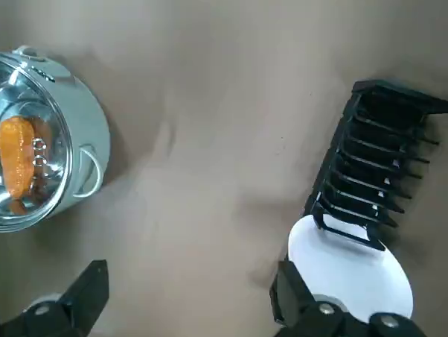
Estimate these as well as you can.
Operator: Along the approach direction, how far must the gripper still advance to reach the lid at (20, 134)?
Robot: 28.5 centimeters
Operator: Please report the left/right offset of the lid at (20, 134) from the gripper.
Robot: left by 28.0 centimeters
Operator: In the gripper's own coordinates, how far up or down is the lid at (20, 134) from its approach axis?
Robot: up by 6.4 centimeters
